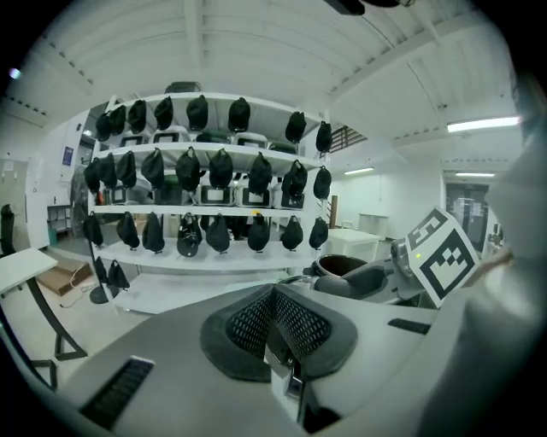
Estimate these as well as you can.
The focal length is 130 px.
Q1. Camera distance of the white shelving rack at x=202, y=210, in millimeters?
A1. 770 mm

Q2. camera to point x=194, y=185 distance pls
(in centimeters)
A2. 73.4 cm

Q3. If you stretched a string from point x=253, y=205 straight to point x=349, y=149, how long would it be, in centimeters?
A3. 410.7 cm

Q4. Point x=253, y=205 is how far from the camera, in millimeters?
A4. 1057 mm

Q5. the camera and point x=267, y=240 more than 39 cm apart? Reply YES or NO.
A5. YES

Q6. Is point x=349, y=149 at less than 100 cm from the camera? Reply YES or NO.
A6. NO

